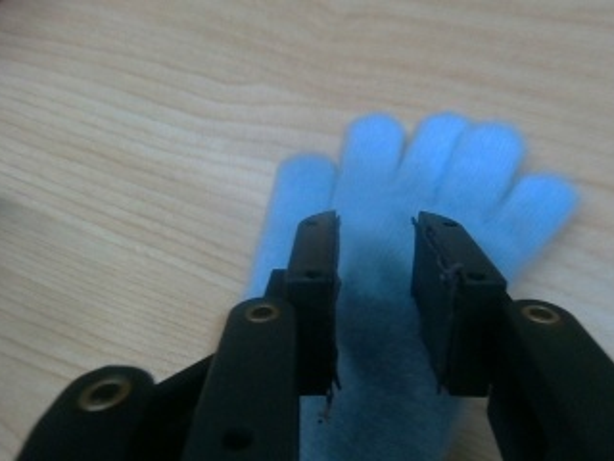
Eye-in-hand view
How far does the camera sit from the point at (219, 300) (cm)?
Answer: 13.2cm
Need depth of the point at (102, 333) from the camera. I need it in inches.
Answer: 5.3in
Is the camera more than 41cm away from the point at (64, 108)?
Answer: Nope
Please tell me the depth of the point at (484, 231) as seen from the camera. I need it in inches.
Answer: 4.0in
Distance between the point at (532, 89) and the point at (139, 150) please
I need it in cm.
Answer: 14.9cm
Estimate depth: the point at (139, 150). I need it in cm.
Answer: 16.3cm
